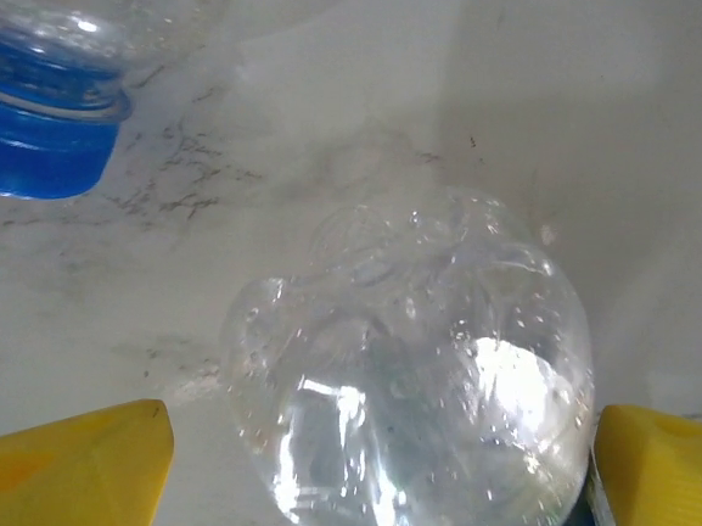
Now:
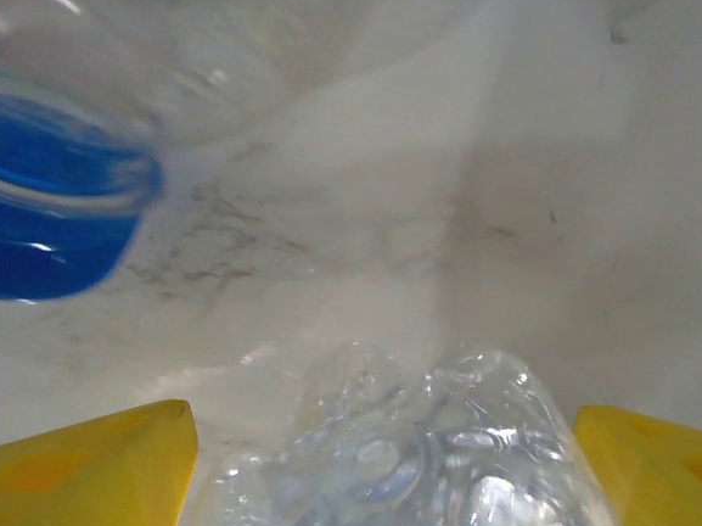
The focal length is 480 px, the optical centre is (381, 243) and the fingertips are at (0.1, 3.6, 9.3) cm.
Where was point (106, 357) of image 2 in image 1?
[98, 283]
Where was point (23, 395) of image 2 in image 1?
[31, 318]
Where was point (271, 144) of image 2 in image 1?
[227, 86]
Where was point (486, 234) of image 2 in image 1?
[416, 158]
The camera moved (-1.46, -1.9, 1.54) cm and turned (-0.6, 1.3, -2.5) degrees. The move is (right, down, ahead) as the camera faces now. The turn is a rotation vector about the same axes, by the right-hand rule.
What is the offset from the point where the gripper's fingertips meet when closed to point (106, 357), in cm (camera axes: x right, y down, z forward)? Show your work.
Same point in image 1: (98, 283)
Lens distortion: small
Without the rotation = (98, 283) rotated by (0.6, -1.3, 2.5) degrees = (82, 266)
Shift in y = 266 - 357 = -91 px
Pixels from centre = 266 - 243 = 23 px
Depth = (focal length * move down - pixels from centre * move ahead) / shift = (480 * (-1.9) - 23 * 1.54) / (-91) = (-912 - 35.42) / (-91) = -947.42 / (-91) = 10.4 cm
Right of the camera = (x - centre x) * depth / focal length = (106 - 381) * 10.4 / 480 = -6.0 cm
Down from the camera = (y - centre y) * depth / focal length = (357 - 243) * 10.4 / 480 = 2.5 cm
From the fingertips = (right, down, depth) - fingertips = (-6.0, 2.5, 10.4) - (0.1, 3.6, 9.3) = (-6.1, -1.1, 1.1) cm
Is that point where the fingertips would close? no
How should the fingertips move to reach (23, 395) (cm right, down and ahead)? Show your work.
Same point in image 1: (31, 318)
Lens distortion: small
Without the rotation = (31, 318) rotated by (0.6, -1.3, 2.5) degrees = (12, 298)
Shift in y = 298 - 395 = -97 px
Pixels from centre = 298 - 243 = 55 px
Depth = (focal length * move down - pixels from centre * move ahead) / shift = (480 * (-1.9) - 55 * 1.54) / (-97) = (-912 - 84.7) / (-97) = -996.7 / (-97) = 10.3 cm
Right of the camera = (x - centre x) * depth / focal length = (23 - 381) * 10.3 / 480 = -7.7 cm
Down from the camera = (y - centre y) * depth / focal length = (395 - 243) * 10.3 / 480 = 3.3 cm
From the fingertips = (right, down, depth) - fingertips = (-7.7, 3.3, 10.3) - (0.1, 3.6, 9.3) = (-7.8, -0.3, 1.0) cm
Is that point where the fingertips would close? no
